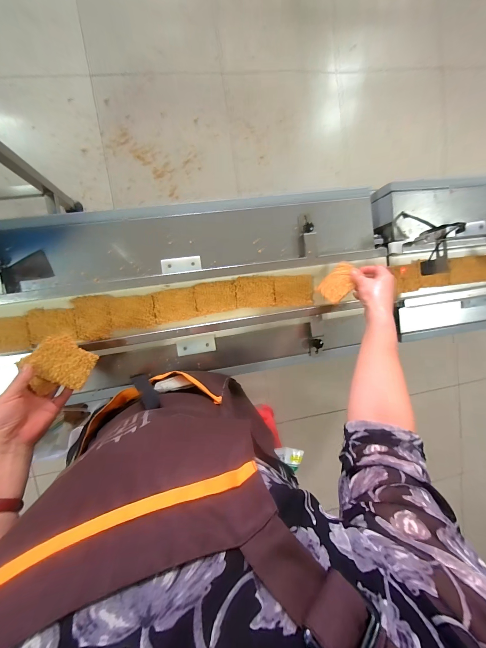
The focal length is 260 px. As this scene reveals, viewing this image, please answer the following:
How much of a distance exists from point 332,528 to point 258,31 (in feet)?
5.85

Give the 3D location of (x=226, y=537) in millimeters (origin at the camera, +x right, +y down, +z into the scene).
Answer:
(-11, 141, 169)

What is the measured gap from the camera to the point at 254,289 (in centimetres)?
57.3

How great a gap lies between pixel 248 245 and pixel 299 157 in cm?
96.9

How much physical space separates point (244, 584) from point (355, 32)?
6.597 feet

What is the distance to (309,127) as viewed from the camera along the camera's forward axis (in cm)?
124.7

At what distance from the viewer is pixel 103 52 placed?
1.14m

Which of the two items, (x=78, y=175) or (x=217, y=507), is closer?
(x=217, y=507)

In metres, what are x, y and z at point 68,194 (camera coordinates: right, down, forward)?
(-0.766, -0.570, 1.125)

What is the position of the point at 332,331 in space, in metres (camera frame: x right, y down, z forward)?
(0.212, 0.018, 0.608)

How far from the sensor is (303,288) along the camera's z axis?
0.59 meters

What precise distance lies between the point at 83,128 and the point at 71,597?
5.178 feet

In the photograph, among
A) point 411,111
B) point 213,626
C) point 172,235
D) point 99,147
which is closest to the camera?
point 213,626

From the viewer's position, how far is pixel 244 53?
3.967 ft

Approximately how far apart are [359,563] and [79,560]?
0.18 m

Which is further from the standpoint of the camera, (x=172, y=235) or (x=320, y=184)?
(x=320, y=184)

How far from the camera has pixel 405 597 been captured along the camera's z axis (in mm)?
156

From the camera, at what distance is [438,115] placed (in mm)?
1270

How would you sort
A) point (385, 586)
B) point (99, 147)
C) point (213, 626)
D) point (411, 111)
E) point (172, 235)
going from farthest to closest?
point (411, 111) → point (99, 147) → point (172, 235) → point (385, 586) → point (213, 626)

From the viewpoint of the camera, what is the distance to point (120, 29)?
3.789ft

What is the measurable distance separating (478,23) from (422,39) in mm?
615

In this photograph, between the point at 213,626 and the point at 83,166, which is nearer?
the point at 213,626

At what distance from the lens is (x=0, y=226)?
49.2cm
